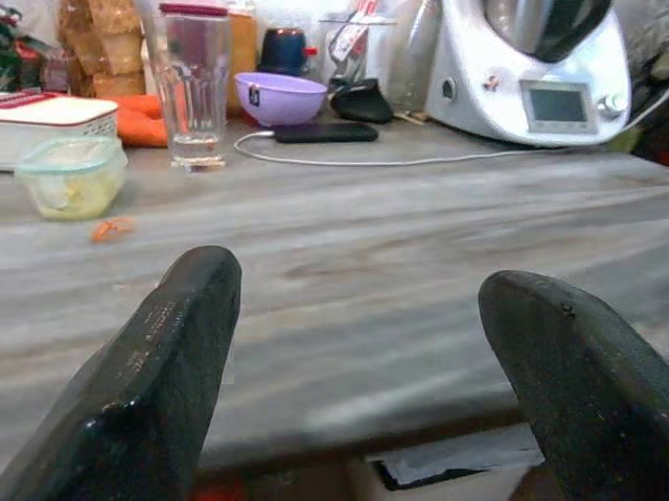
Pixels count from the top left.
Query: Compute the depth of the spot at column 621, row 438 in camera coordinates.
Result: Somewhere near 61 mm.
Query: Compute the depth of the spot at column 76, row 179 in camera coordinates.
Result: Somewhere near 310 mm.
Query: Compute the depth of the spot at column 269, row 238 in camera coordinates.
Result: Somewhere near 317 mm.
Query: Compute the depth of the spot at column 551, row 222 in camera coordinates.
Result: Somewhere near 381 mm.
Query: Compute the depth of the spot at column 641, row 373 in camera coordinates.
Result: Somewhere near 61 mm.
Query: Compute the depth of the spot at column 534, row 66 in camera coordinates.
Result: Somewhere near 623 mm.
